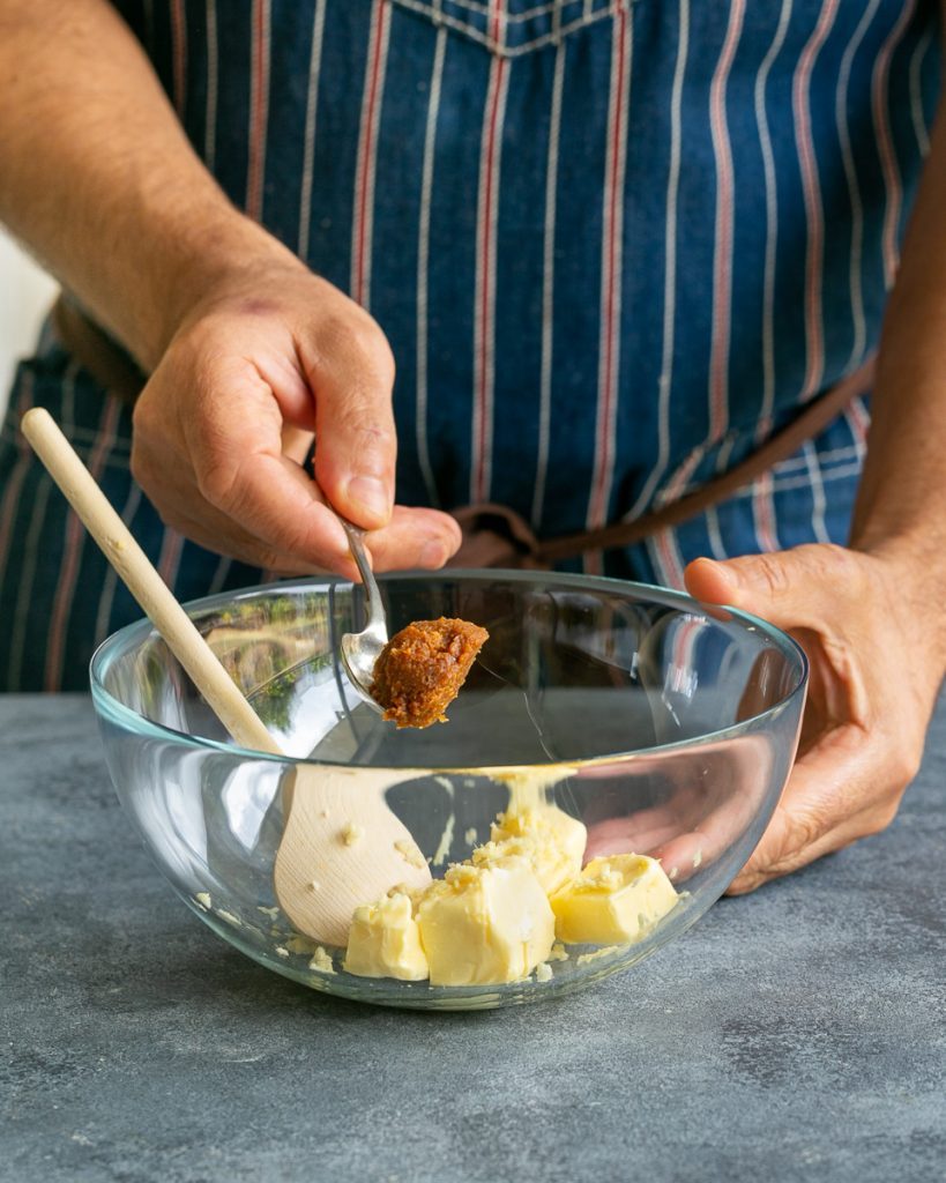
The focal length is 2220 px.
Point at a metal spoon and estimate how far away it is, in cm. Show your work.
Pixel: (371, 632)
Opposite edges: (357, 526), (369, 705)
Apparent size = sqrt((369 - 357)**2 + (705 - 526)**2) = 179 px
Physical size ~ 6.2 cm
Distance from the camera = focal length * physical size / apparent size = 2220 * 6.2 / 179 = 76.9 cm
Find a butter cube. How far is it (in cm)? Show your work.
Pixel: (485, 924)
Opposite edges: (422, 944), (548, 904)
Apparent size = sqrt((548 - 422)**2 + (944 - 904)**2) = 132 px
Physical size ~ 3.7 cm
Distance from the camera = focal length * physical size / apparent size = 2220 * 3.7 / 132 = 62.2 cm
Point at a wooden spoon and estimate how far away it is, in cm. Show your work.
Pixel: (314, 795)
Opposite edges: (27, 416), (377, 899)
Apparent size = sqrt((377 - 27)**2 + (899 - 416)**2) = 596 px
Physical size ~ 17.5 cm
Distance from the camera = focal length * physical size / apparent size = 2220 * 17.5 / 596 = 65.2 cm
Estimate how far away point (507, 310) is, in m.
0.95
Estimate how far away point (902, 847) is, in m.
0.79
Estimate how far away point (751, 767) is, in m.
0.65
